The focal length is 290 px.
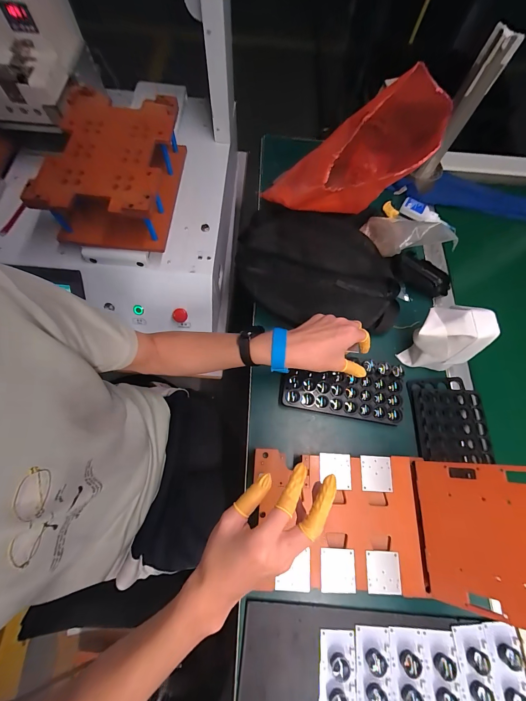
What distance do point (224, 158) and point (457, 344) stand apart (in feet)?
2.15

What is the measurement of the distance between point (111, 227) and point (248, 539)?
51.4 centimetres

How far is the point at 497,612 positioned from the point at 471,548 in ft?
0.20

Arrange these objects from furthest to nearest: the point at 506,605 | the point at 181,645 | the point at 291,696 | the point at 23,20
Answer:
the point at 23,20 → the point at 291,696 → the point at 506,605 → the point at 181,645

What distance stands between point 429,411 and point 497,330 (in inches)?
6.16

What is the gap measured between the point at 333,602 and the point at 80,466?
0.37 m

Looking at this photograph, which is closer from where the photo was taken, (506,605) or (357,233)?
(506,605)

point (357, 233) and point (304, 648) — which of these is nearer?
point (304, 648)

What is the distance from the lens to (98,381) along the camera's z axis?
14.22 inches

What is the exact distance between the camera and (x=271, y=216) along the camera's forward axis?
1.856ft

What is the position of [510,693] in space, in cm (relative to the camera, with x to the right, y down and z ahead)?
(30.9, 42.8, 36.0)

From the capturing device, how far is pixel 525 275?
758 millimetres

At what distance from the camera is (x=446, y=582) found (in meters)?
0.36

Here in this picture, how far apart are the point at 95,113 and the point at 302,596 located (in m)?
0.82

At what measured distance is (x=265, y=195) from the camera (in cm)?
59.1

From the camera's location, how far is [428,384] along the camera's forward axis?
494 millimetres

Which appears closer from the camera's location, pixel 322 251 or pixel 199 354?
pixel 199 354

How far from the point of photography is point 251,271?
53.7cm

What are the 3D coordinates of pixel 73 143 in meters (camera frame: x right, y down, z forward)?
(-0.322, -0.353, 0.491)

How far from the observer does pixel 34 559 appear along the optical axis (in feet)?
0.91

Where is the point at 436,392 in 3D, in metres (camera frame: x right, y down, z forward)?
(0.289, 0.070, 0.481)

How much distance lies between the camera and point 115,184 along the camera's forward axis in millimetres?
453

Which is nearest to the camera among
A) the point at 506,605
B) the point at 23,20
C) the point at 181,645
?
the point at 181,645
